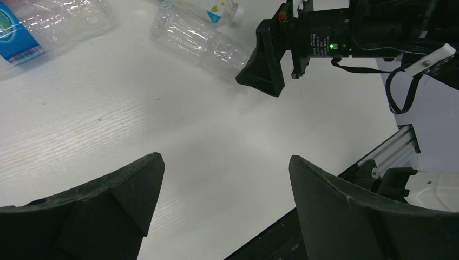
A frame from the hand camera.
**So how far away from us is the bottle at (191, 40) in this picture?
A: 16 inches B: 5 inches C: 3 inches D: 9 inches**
A

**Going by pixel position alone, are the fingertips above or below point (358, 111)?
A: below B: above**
A

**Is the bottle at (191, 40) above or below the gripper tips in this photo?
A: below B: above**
B

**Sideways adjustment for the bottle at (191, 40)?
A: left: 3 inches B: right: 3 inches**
A

